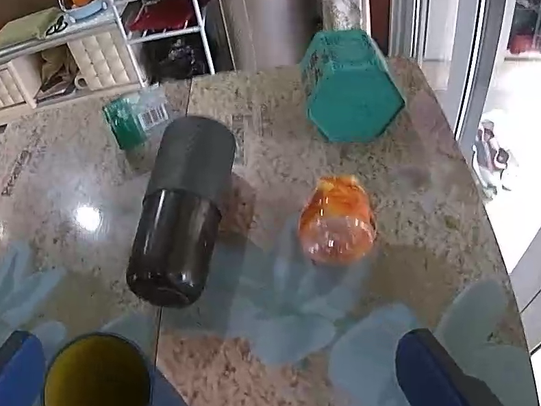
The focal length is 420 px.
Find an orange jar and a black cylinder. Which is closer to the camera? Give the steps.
Orange jar: at (335, 221), depth ≈ 32.7 cm
Black cylinder: at (190, 178), depth ≈ 36.9 cm
Compare the depths: 32.7 < 36.9
Closer to the camera: orange jar
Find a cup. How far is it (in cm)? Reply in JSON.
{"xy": [107, 398], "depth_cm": 28.5}
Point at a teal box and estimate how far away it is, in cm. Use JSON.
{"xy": [354, 98], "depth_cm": 40.8}
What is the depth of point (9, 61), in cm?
169.1
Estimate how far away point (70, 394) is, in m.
0.247
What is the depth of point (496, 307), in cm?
30.7
